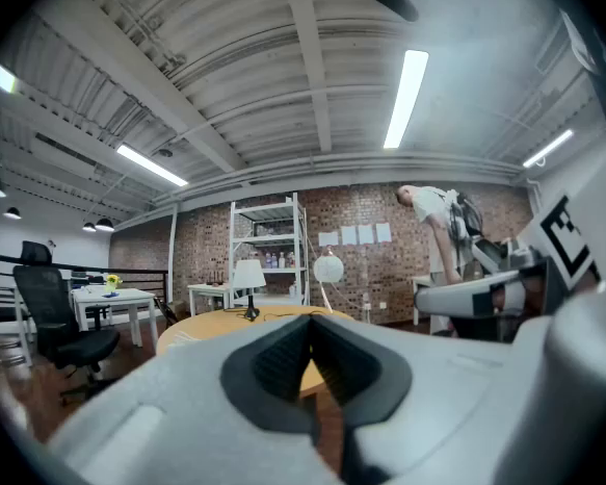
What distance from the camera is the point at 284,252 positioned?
2350 millimetres

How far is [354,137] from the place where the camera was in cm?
192.3

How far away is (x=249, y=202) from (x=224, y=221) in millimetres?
607

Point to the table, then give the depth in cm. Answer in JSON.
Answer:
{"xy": [209, 328], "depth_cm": 66.2}

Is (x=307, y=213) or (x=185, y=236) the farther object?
(x=185, y=236)

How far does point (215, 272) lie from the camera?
242.9 cm

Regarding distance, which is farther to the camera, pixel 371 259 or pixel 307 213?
pixel 307 213

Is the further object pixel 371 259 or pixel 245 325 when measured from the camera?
pixel 371 259

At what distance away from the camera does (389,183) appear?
2.211 metres

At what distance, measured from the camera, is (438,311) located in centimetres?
10.6

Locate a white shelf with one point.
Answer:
(267, 250)

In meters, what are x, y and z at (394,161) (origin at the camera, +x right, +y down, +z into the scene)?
(1.304, -1.140, 1.872)

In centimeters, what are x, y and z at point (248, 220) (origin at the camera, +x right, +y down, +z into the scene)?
(-92.5, -38.1, 255.7)

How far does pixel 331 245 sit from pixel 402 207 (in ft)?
4.149

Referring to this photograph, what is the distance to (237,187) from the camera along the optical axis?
2.713 m

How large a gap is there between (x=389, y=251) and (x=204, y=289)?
8.943ft

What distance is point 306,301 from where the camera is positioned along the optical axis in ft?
6.532

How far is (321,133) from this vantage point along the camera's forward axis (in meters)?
1.605

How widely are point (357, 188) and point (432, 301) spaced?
2481 mm
